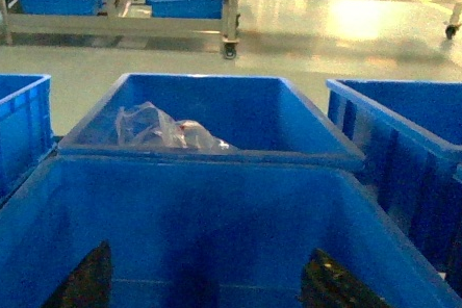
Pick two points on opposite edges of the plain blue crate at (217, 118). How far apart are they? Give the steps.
True span ~ 34.9 cm
Endpoints: (89, 111), (332, 125)
Span in the image = sqrt((332 - 89)**2 + (125 - 111)**2) = 243 px
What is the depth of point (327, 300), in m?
0.087
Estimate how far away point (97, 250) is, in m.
0.116
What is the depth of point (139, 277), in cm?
50.8
